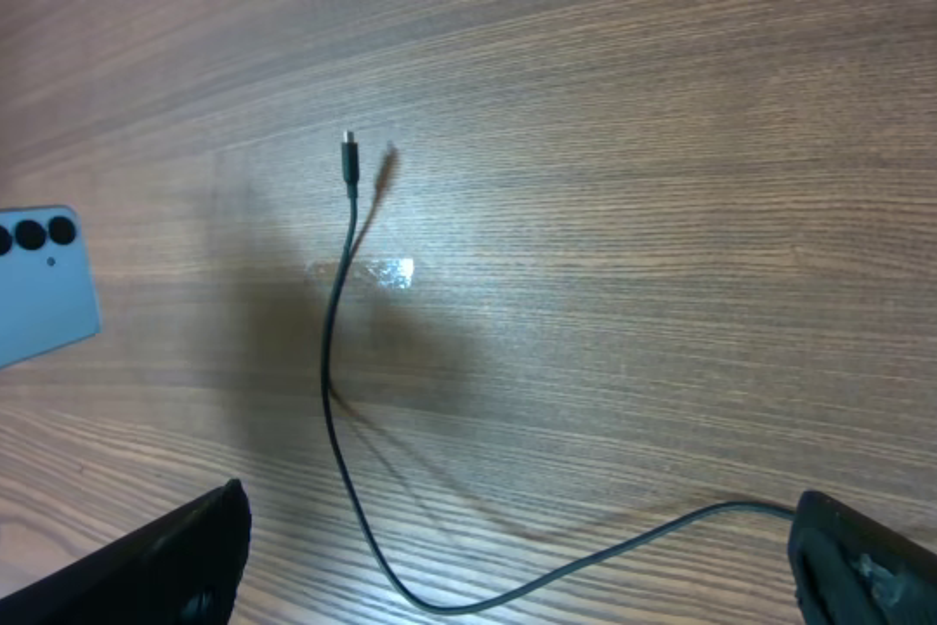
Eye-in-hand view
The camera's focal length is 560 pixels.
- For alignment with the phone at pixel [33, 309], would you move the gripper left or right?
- Left.
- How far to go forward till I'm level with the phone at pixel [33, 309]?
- 0.169 m.
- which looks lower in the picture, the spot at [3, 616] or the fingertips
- The spot at [3, 616].
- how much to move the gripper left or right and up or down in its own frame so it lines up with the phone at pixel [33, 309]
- 0.234 m left; 0.039 m down.
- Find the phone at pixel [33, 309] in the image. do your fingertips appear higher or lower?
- Lower.
